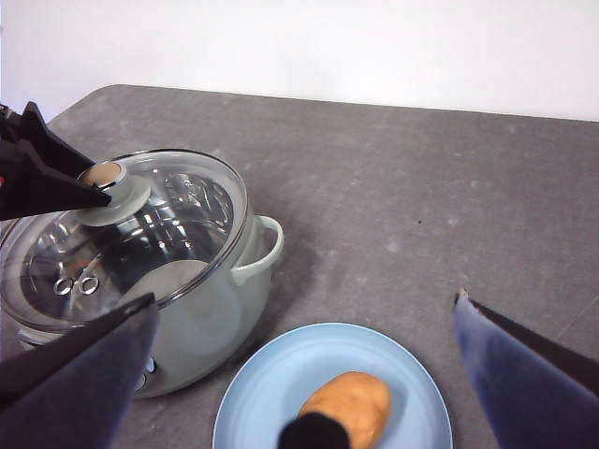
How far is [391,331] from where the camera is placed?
1.455ft

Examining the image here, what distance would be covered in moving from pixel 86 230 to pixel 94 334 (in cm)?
41.2

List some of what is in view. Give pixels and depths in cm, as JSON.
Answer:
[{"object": "plate", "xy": [270, 393], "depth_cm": 40.5}]

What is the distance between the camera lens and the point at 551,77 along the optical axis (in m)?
0.64

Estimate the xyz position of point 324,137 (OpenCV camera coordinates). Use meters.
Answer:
(0.030, -0.147, 0.721)

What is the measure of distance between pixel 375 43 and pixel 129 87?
584 millimetres

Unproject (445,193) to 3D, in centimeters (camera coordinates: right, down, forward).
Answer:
(19.1, -4.1, 58.4)

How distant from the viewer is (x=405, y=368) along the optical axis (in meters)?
0.40

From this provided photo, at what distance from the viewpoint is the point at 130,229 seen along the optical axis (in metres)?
0.49

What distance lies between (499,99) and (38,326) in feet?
2.29

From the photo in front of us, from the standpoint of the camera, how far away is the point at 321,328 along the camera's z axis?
0.43 meters

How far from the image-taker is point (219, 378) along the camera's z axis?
429 millimetres

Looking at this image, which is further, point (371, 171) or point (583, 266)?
point (371, 171)

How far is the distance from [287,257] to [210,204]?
12.9 cm

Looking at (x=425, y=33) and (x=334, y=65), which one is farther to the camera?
(x=334, y=65)

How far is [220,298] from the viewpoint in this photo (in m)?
0.37

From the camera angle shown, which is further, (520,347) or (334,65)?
(334,65)

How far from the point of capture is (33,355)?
88mm
